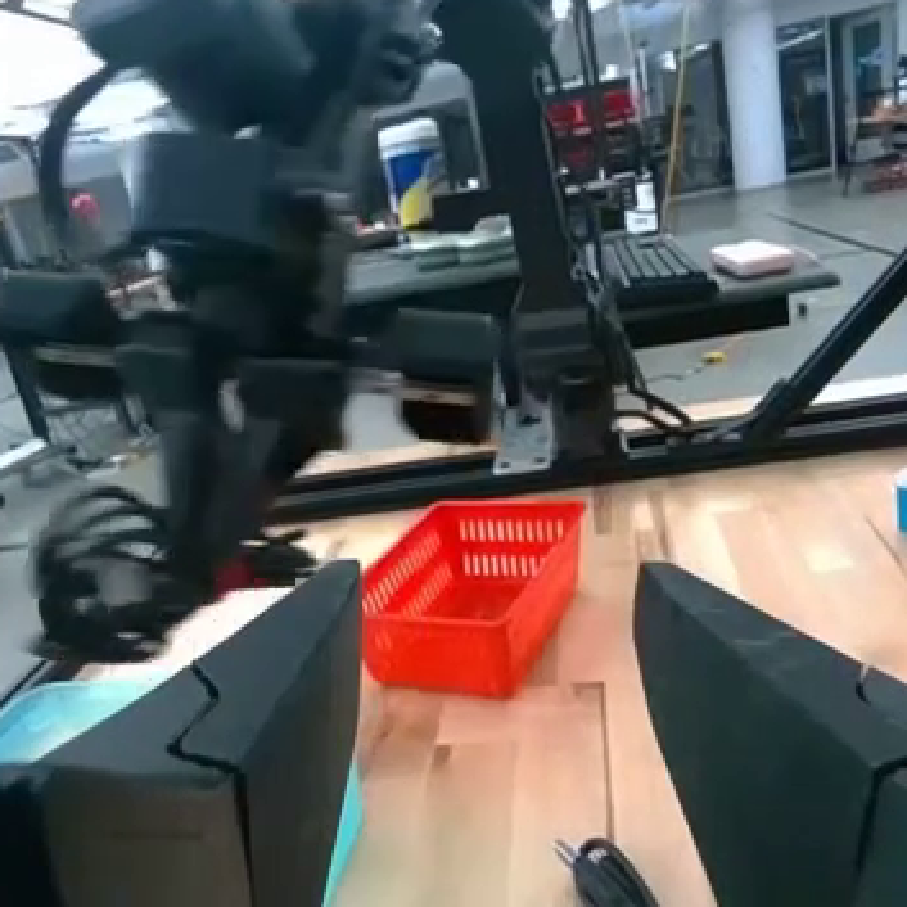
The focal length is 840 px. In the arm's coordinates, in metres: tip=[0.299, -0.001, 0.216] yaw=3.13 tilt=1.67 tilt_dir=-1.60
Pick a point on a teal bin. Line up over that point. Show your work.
Teal bin: pixel (55, 710)
Where the gripper would land: below the picture
Gap right in the picture ≈ -0.241 m
Gap up in the picture ≈ 0.298 m
Picture right, in the arm's axes = (cos(yaw), sin(yaw)) = (cos(3.13), sin(3.13)) = (-1.000, 0.012)
Picture up, in the arm's axes = (-sin(yaw), cos(yaw)) = (-0.012, -1.000)
Move = gap right × picture right + gap up × picture up = -0.241 × (-1.000, 0.012) + 0.298 × (-0.012, -1.000) = (0.237, -0.301) m
Target = tip + move = (0.299, -0.001) + (0.237, -0.301) = (0.536, -0.302) m
Length of the move = √(0.237² + (-0.301)²) = 0.383 m
Lined up before moving (within 0.02 m)? 0.383 ≥ 0.02, so no
